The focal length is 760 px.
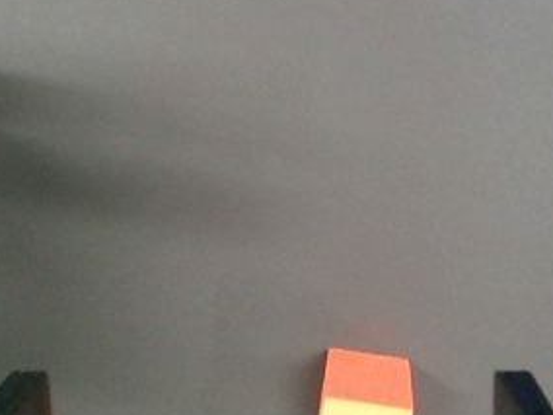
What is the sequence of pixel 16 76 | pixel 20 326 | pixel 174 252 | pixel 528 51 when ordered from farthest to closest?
pixel 20 326
pixel 174 252
pixel 16 76
pixel 528 51

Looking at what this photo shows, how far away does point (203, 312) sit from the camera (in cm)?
57.5

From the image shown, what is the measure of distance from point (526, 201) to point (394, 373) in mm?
156

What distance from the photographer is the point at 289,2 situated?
19.02 inches

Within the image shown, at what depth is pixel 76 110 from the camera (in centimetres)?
52.7

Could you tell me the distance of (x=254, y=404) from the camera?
60.0 centimetres

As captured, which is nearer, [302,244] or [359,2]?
[359,2]

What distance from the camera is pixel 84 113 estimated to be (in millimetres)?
528

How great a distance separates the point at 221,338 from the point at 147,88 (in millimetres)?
196

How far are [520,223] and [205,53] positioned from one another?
0.247 meters

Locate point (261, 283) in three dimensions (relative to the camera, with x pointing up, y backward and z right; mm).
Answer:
(-55, -561, -10)

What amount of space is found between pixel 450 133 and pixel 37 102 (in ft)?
0.940

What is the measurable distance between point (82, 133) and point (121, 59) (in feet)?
0.202

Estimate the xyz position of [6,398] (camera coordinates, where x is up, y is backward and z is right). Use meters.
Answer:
(-0.035, -0.146, -0.050)

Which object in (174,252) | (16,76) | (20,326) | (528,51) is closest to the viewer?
(528,51)

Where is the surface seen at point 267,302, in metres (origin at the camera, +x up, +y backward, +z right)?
(-0.069, -0.566, -0.006)

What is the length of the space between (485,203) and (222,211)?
18.4 cm

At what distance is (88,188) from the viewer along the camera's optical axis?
0.548m

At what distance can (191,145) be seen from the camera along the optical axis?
52.7 cm

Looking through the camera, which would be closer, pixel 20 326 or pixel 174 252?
pixel 174 252

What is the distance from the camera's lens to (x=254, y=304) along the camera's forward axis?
568mm

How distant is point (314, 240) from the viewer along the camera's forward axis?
0.544 metres

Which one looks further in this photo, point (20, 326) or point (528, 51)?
point (20, 326)
